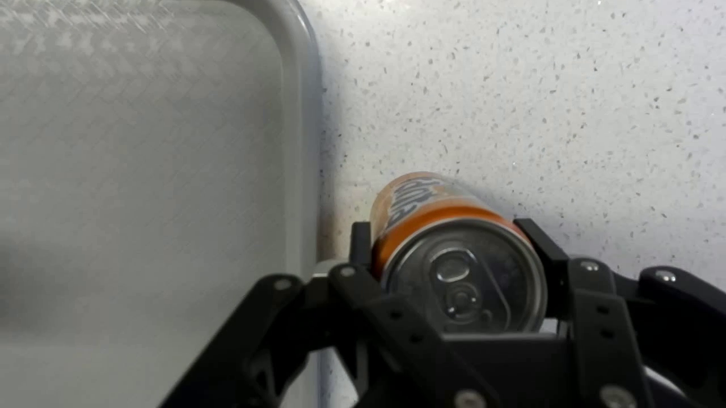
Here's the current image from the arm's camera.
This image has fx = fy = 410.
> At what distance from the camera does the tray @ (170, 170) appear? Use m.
Maybe 0.229 m.
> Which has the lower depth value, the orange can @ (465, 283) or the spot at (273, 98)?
Should be the orange can @ (465, 283).
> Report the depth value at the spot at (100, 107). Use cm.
The depth is 22.3 cm.
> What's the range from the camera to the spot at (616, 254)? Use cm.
Its depth is about 24.1 cm.
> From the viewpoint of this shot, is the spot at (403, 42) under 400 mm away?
Yep
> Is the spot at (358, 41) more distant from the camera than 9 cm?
Yep
